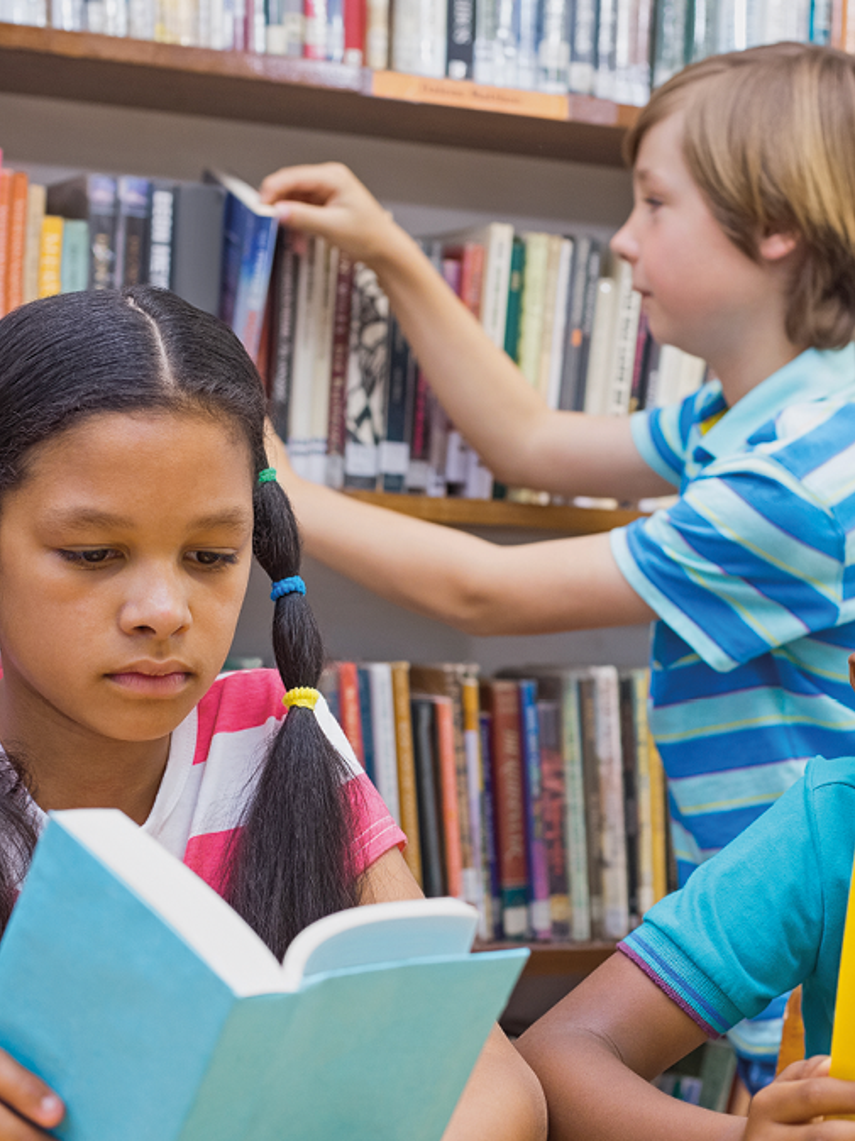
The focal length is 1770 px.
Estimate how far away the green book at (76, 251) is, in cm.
183.6
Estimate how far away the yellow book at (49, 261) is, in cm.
182.8
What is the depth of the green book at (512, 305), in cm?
202.1
